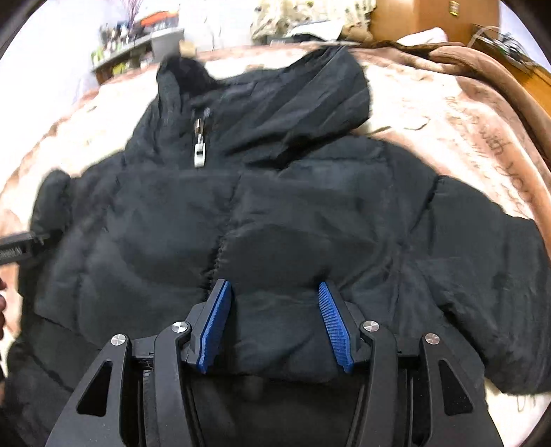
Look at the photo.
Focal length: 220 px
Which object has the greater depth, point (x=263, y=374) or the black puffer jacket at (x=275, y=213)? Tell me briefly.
The farther one is the black puffer jacket at (x=275, y=213).
